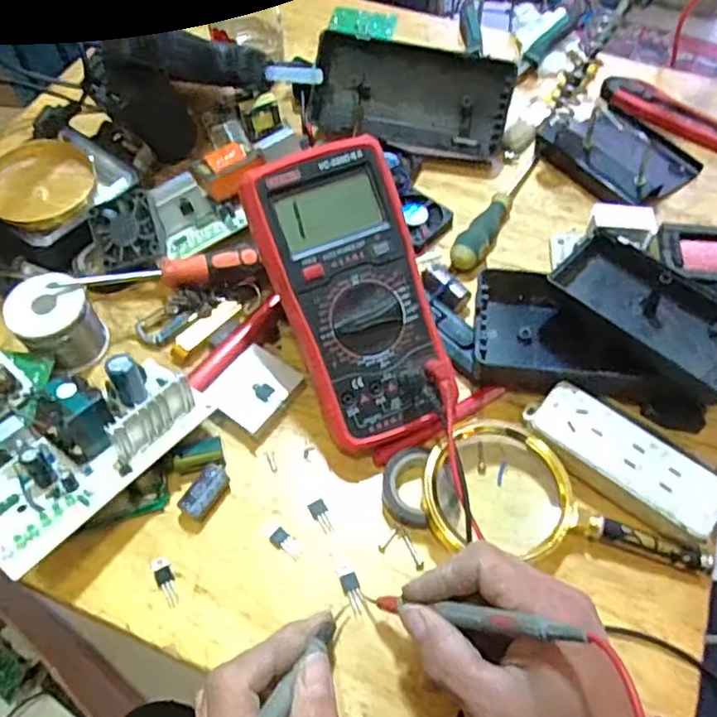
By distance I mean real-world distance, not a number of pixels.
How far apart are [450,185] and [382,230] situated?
187mm

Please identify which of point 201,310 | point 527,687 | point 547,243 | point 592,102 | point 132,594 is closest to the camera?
point 527,687

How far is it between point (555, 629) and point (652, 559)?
14.4 cm

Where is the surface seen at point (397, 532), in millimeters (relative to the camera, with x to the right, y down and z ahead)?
(24, 108, 393)

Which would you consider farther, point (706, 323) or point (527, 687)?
point (706, 323)

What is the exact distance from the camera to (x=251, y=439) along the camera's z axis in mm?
427

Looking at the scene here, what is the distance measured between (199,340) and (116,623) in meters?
0.19

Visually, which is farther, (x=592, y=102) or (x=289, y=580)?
(x=592, y=102)

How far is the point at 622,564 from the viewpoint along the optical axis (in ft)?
1.25

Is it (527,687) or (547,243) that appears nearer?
(527,687)

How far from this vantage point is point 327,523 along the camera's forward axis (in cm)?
39.6

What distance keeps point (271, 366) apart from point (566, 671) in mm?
253

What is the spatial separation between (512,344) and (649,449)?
0.11 meters

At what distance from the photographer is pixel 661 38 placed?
58.22 inches

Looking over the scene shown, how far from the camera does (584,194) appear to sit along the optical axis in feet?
1.79

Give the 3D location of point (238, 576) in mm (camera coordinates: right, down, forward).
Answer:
(-72, 131, 381)

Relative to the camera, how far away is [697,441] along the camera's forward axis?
0.43 meters

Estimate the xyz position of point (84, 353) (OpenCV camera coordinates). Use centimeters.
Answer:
(-19.5, -0.3, 45.1)

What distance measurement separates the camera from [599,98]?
61.0cm

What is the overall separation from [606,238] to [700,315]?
0.08 m

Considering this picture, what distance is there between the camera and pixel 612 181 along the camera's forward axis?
0.52 m

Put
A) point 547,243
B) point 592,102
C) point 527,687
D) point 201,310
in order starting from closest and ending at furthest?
1. point 527,687
2. point 201,310
3. point 547,243
4. point 592,102

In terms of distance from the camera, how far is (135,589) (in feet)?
1.24
